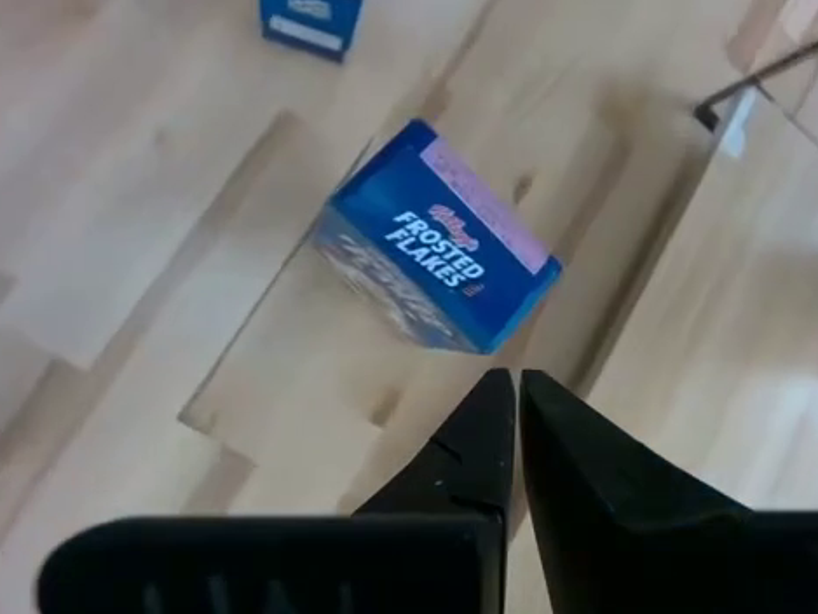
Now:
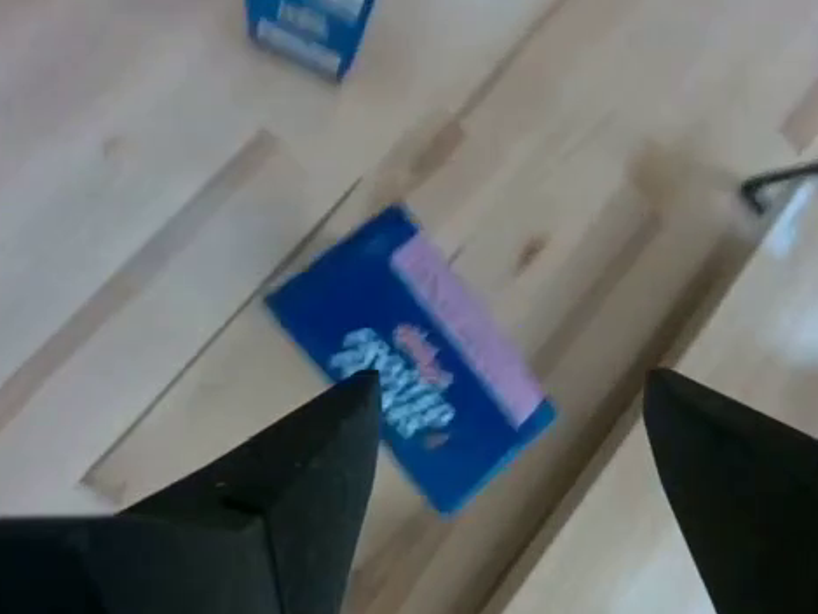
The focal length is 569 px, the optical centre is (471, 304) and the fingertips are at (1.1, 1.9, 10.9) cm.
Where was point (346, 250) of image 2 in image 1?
[380, 159]
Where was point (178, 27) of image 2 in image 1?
[203, 31]
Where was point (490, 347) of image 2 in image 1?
[504, 220]
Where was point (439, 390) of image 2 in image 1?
[469, 254]
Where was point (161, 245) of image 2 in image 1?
[214, 215]
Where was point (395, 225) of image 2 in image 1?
[418, 132]
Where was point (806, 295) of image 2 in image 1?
[763, 189]
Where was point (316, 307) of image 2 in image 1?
[366, 202]
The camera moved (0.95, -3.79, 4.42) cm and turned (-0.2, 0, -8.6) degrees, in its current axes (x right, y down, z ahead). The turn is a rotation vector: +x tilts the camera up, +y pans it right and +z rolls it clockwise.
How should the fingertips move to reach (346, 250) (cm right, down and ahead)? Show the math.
In image 1: (380, 159)
Lens distortion: small
Corrected for the turn = (380, 159) rotated by (0.2, 0, 8.6) degrees = (403, 145)
Disparity in y = 145 − 250 = -105 px
Pixels from centre = 145 − 304 = -159 px
Depth = (focal length × move down − pixels from centre × move ahead) / disparity = (569 × (-3.79) − (-159) × 4.42) / (-105) = (-2156.51 − (-702.78)) / (-105) = -1453.73 / (-105) = 13.8 cm
Right of the camera = (x − centre x) × depth / focal length = (346 − 471) × 13.8 / 569 = -3.0 cm
Down from the camera = (y − centre y) × depth / focal length = (250 − 304) × 13.8 / 569 = -1.3 cm
Offset = (right, down, depth) − fingertips = (-3.0, -1.3, 13.8) − (1.1, 1.9, 10.9) = (-4.1, -3.2, 2.9) cm
Between the fingers? no
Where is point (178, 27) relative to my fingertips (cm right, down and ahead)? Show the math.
In image 1: (203, 31)
Lens distortion: small
Corrected for the turn = (203, 31) rotated by (0.2, 0, 8.6) degrees = (247, -9)
Disparity in x = 247 − 178 = 69 px
Pixels from centre = 247 − 471 = -224 px
Depth = (focal length × move right − pixels from centre × move ahead) / disparity = (569 × 0.95 − (-224) × 4.42) / 69 = (540.55 − (-990.08)) / 69 = 1530.63 / 69 = 22.2 cm
Right of the camera ≈ -11.6 cm
Down from the camera ≈ -11.0 cm
Offset = (right, down, depth) − fingertips = (-11.6, -11.0, 22.2) − (1.1, 1.9, 10.9) = (-12.7, -12.9, 11.3) cm
Between the fingers? no
